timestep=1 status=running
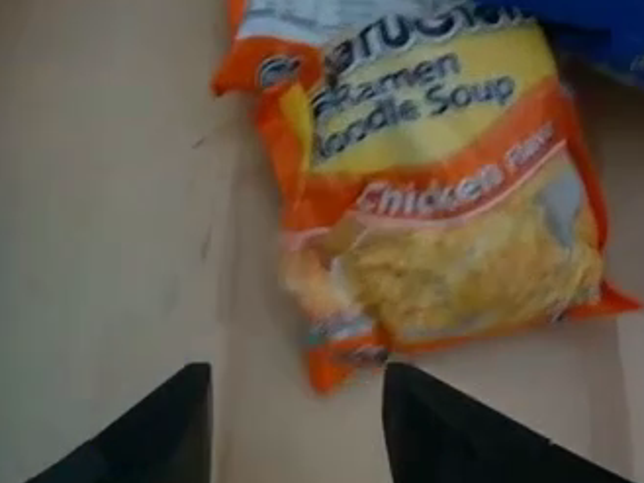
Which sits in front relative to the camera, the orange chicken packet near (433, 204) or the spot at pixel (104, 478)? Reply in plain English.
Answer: The spot at pixel (104, 478) is nearer.
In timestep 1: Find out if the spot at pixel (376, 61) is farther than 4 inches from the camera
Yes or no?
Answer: yes
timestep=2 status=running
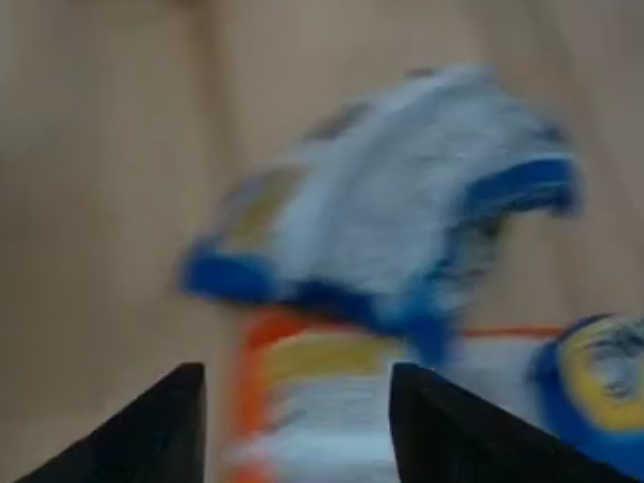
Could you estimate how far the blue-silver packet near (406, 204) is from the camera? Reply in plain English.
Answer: About 8.1 inches from the camera.
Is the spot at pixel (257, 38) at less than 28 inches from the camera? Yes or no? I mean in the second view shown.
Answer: yes
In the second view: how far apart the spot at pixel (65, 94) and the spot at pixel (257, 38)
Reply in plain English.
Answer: Close to 3.8 inches.
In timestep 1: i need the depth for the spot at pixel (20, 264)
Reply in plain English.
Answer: 8.4 inches, roughly.
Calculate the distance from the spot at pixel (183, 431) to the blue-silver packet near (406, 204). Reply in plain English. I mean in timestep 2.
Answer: 5.5 inches
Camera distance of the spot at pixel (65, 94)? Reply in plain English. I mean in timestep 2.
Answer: About 11.1 inches from the camera.
